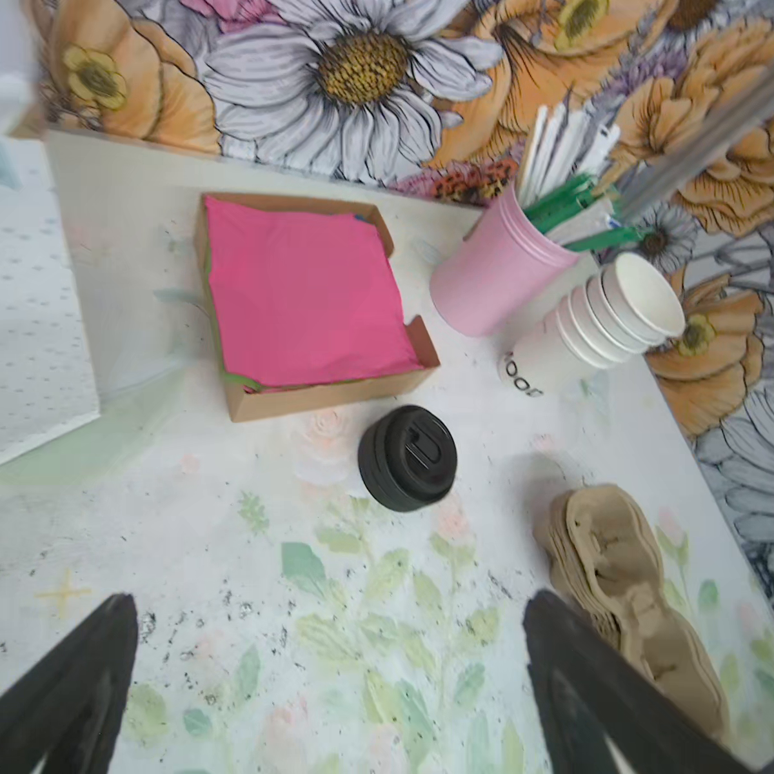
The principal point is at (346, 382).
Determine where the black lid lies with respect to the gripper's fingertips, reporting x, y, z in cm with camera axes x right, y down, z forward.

(6.3, 1.9, 29.1)

